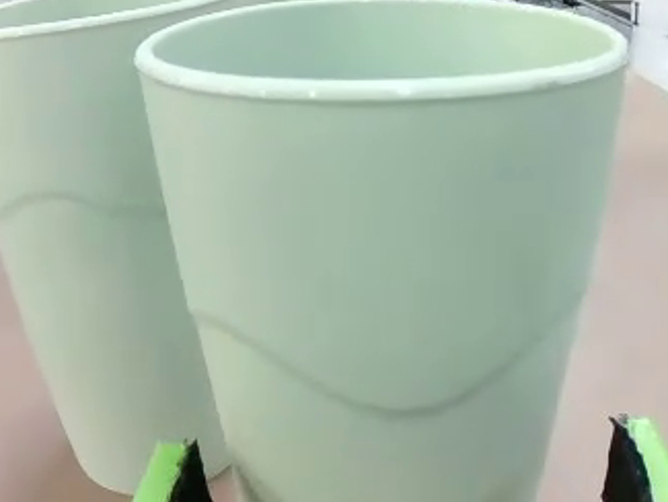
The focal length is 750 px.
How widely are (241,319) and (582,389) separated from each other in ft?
0.683

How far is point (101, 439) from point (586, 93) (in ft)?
0.634

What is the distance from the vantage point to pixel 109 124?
0.176 meters

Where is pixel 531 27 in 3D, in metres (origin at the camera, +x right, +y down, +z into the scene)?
(0.042, -0.047, 0.149)

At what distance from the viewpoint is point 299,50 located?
0.166 meters

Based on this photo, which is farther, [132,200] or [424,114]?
[132,200]

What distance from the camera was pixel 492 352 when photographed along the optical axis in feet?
0.381

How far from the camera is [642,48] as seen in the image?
993 mm

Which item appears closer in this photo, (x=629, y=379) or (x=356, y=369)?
(x=356, y=369)

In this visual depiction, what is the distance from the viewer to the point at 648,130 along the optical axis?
57.8 centimetres

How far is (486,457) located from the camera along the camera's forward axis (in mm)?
130

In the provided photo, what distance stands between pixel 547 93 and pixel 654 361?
24.0cm

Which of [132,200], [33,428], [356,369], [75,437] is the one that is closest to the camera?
[356,369]

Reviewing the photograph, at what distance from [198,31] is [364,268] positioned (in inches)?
2.81

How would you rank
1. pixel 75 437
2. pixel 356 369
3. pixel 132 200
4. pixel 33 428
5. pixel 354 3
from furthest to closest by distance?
1. pixel 33 428
2. pixel 75 437
3. pixel 132 200
4. pixel 354 3
5. pixel 356 369

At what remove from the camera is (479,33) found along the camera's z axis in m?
0.160

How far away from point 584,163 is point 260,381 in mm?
64

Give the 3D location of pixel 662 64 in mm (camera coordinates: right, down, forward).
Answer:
(471, -265, 977)

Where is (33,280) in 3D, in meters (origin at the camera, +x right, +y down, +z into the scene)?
(-0.085, 0.009, 0.200)

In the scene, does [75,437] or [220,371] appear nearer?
[220,371]

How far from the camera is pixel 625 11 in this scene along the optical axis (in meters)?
2.114

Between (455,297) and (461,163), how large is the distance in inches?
0.85

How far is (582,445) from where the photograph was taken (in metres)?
0.259
